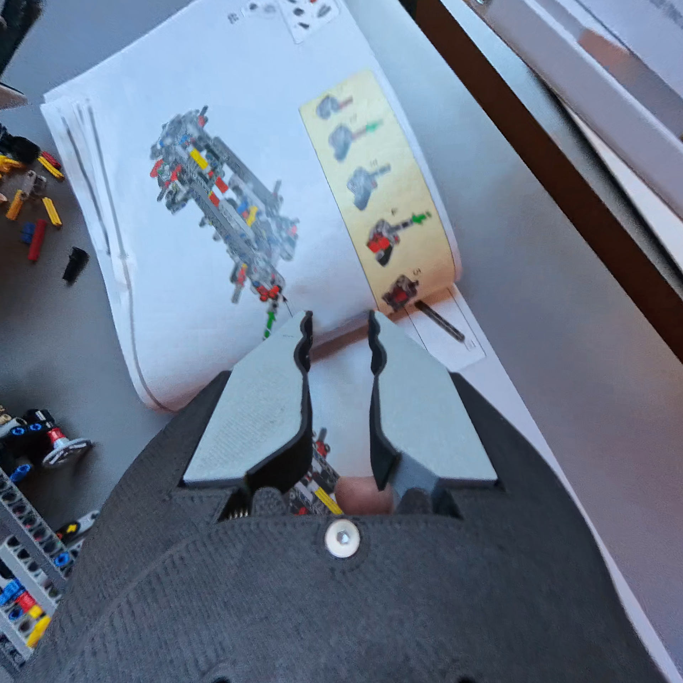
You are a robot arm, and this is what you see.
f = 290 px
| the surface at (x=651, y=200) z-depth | 0.158 meters. |
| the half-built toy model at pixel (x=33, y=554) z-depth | 0.135 meters. |
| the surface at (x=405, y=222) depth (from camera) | 0.143 meters. |
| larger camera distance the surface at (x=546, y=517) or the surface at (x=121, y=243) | The surface at (x=121, y=243). |
